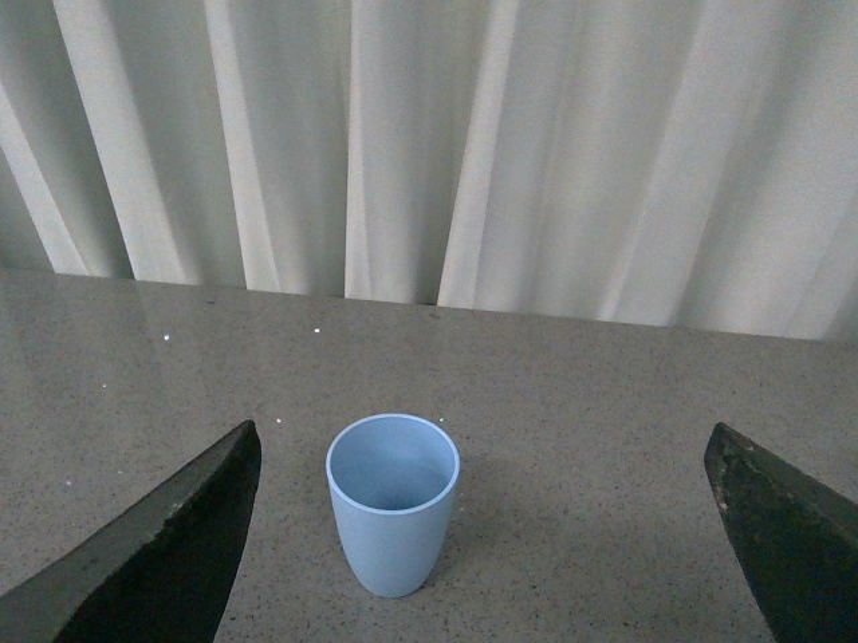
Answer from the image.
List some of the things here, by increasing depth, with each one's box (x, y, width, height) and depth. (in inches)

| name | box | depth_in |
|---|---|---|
| light blue cup | [326, 414, 134, 183] | 14.7 |
| white curtain | [0, 0, 858, 340] | 21.3 |

